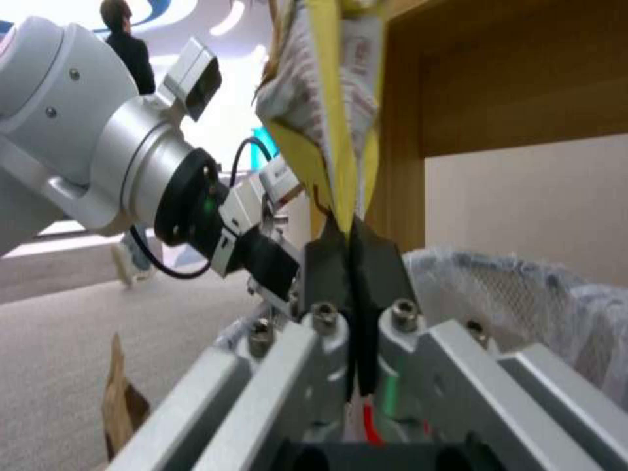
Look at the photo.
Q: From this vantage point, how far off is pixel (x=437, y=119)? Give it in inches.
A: 26.9
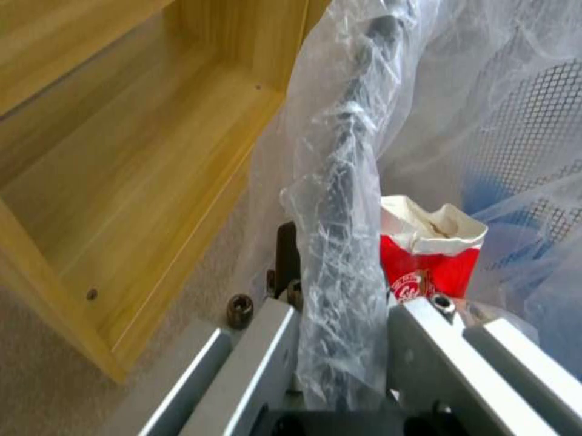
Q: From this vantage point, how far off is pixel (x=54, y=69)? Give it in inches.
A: 8.1
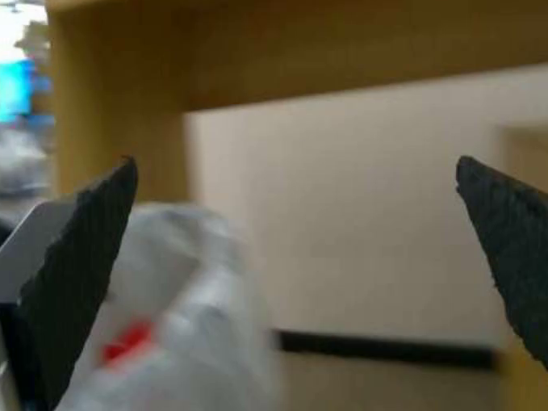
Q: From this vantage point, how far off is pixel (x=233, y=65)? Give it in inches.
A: 31.4
